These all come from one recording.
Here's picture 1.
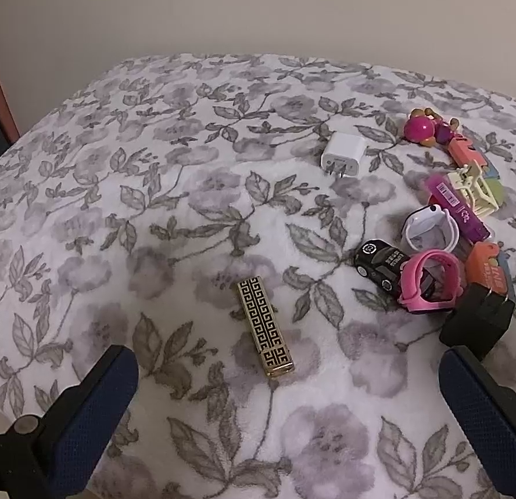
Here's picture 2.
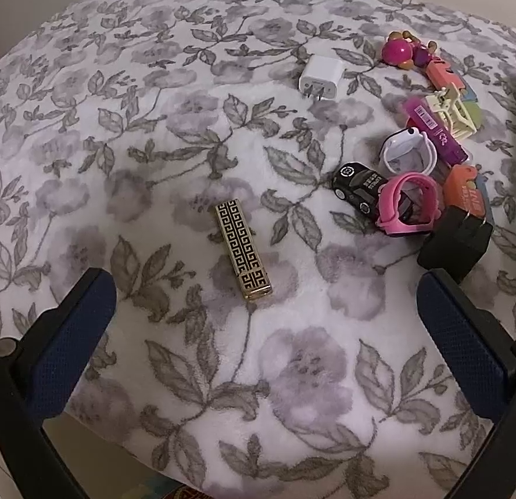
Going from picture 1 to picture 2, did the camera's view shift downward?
yes
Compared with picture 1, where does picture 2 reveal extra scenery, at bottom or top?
bottom
